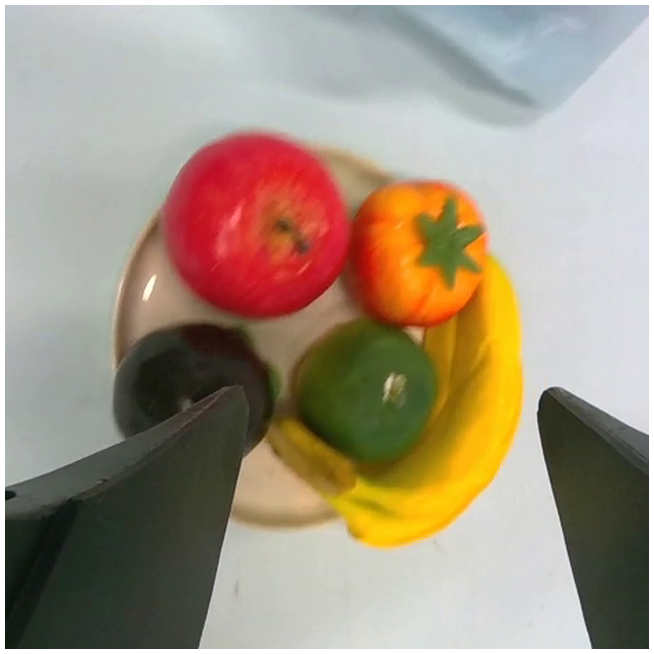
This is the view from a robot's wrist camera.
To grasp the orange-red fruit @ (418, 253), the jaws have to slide right.
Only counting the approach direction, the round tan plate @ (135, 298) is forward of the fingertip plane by 8.6 centimeters.
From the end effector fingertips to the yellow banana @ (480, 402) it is 14.3 centimeters.
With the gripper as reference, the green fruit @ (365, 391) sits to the left.
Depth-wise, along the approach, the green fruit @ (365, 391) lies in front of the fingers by 5.7 centimeters.
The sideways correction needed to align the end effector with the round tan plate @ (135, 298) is 11.5 centimeters left.
